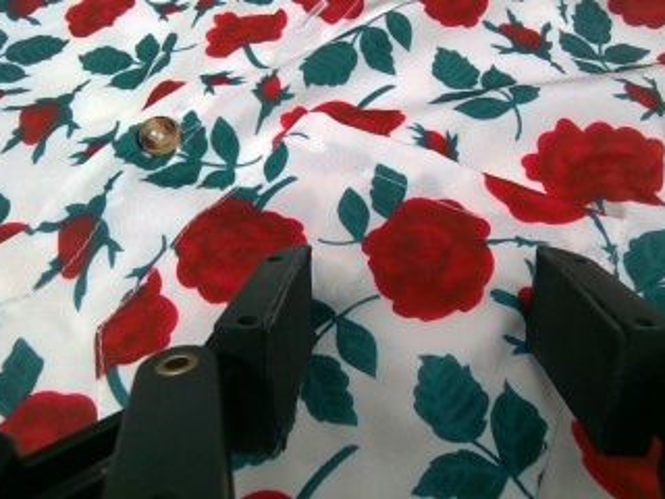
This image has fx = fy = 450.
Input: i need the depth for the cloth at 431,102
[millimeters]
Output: The cloth at 431,102 sits 147 mm from the camera.
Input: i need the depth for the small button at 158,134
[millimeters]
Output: The small button at 158,134 sits 136 mm from the camera.
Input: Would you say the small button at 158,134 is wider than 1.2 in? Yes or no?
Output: No
